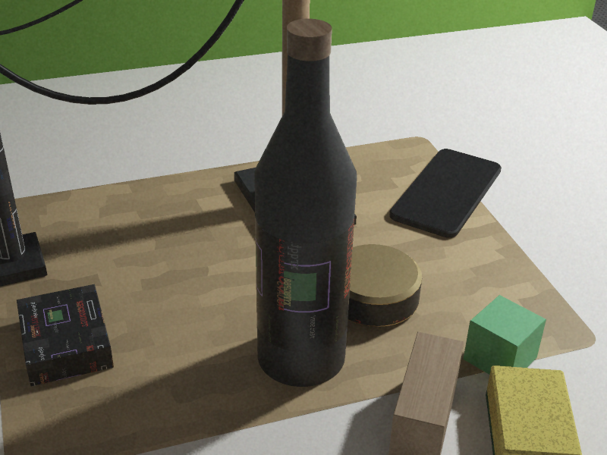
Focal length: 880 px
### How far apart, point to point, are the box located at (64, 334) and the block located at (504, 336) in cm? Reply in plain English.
About 36.5 centimetres, straight-line.

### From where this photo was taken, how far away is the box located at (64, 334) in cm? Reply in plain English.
It's roughly 73.8 centimetres from the lens.

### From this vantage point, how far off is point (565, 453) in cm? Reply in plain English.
Somewhere near 63.8 centimetres.

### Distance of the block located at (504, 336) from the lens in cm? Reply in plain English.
71.9 centimetres or so.

